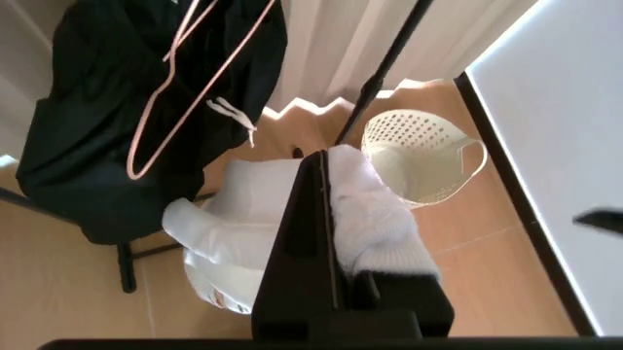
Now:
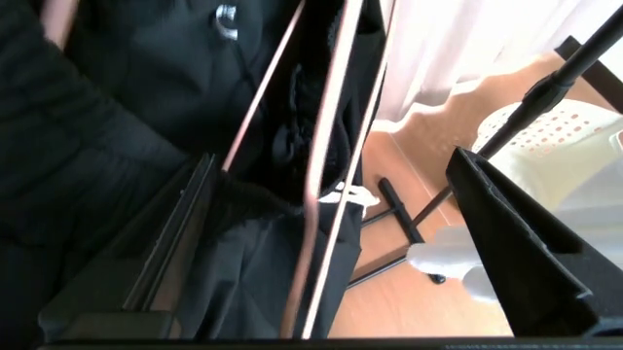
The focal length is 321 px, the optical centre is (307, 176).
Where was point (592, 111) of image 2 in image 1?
[450, 128]
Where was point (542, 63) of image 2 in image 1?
[442, 87]
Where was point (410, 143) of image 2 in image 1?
[327, 126]
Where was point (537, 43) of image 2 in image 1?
[440, 70]
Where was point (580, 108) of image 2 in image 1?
[447, 124]
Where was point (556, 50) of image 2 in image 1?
[454, 79]
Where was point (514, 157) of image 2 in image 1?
[402, 154]
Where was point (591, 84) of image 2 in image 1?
[471, 112]
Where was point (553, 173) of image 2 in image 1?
[424, 171]
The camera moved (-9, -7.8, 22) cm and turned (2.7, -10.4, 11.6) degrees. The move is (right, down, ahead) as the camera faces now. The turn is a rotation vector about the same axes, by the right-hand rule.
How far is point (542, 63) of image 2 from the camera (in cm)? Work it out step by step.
Same point in image 1: (442, 87)
Lens distortion: small
Corrected for the turn = (442, 87) rotated by (-2.7, 10.4, -11.6) degrees = (492, 62)
Disparity in x = 492 - 542 = -50 px
Pixels from centre = 492 - 307 = 185 px
Depth = (focal length * move right - pixels from centre * move ahead) / disparity = (321 * (-9) - 185 * 22) / (-50) = (-2889 - 4070) / (-50) = -6959 / (-50) = 139.2 cm
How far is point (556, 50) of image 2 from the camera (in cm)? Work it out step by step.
Same point in image 1: (454, 79)
Lens distortion: small
Corrected for the turn = (454, 79) rotated by (-2.7, 10.4, -11.6) degrees = (504, 50)
Disparity in x = 504 - 556 = -52 px
Pixels from centre = 504 - 307 = 197 px
Depth = (focal length * move right - pixels from centre * move ahead) / disparity = (321 * (-9) - 197 * 22) / (-52) = (-2889 - 4334) / (-52) = -7223 / (-52) = 138.9 cm
